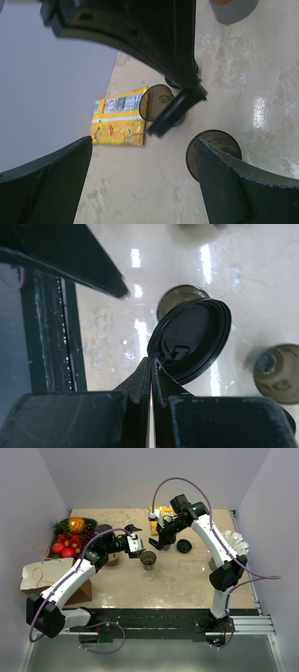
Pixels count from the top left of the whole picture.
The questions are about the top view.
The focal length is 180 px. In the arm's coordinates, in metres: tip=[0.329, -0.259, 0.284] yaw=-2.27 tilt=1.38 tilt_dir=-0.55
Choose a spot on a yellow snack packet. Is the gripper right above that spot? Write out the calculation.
Yellow snack packet: at (116, 122)
Where the gripper would land: (236, 179)
Offset right in the picture ≈ -0.295 m
Offset up in the picture ≈ 0.187 m
Picture right, in the arm's axes = (cos(yaw), sin(yaw)) = (cos(-2.27), sin(-2.27)) = (-0.644, -0.765)
Picture up, in the arm's axes = (-sin(yaw), cos(yaw)) = (0.765, -0.644)
Move = offset right × picture right + offset up × picture up = -0.295 × (-0.644, -0.765) + 0.187 × (0.765, -0.644) = (0.333, 0.105) m
Goal = tip + move = (0.329, -0.259) + (0.333, 0.105) = (0.662, -0.154) m
Length of the move = √(0.333² + 0.105²) = 0.349 m
Lined up (within 0.02 m)? 0.349 ≥ 0.02, so no
